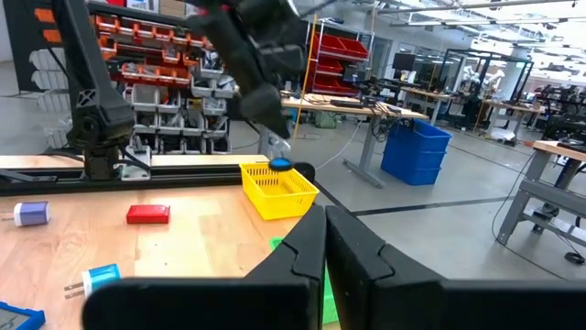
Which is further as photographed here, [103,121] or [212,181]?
[212,181]

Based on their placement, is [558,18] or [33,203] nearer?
[33,203]

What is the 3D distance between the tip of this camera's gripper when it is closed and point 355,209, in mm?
2355

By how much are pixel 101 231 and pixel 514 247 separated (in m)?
2.629

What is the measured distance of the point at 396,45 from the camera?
495.6 centimetres

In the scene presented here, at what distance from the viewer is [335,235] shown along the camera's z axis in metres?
0.084

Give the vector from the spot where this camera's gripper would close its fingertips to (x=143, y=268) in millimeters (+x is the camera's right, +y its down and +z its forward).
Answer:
(-207, 113, 276)

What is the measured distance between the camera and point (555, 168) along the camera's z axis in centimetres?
225.5

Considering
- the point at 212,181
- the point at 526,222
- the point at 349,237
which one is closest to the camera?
the point at 349,237

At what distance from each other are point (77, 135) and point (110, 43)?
1791mm

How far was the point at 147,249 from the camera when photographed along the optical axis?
420 mm

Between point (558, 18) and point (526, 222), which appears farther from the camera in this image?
point (558, 18)

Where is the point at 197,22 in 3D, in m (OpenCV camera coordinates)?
(-0.141, -0.210, 0.430)

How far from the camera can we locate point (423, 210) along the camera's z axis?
2.564 metres

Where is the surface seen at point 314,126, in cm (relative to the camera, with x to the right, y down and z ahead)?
(32.3, -64.7, 470.1)

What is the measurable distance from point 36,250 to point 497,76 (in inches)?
245.62

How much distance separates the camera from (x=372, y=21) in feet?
15.776

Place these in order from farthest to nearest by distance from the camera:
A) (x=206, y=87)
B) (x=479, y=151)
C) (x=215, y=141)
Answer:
(x=479, y=151) → (x=215, y=141) → (x=206, y=87)

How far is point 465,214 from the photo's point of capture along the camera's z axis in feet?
8.545

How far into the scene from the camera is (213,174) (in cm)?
64.0

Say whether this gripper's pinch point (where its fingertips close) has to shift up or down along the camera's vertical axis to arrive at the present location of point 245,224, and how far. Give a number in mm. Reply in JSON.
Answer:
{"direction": "down", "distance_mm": 81}

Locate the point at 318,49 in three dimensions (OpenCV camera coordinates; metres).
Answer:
(0.326, -1.579, 4.004)

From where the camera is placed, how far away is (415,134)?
2.918 m

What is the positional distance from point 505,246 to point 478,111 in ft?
12.498

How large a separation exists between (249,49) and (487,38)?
19.442 feet

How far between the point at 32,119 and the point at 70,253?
3410mm

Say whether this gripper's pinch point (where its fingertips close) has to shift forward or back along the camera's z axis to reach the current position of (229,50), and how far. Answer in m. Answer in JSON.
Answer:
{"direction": "forward", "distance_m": 0.325}
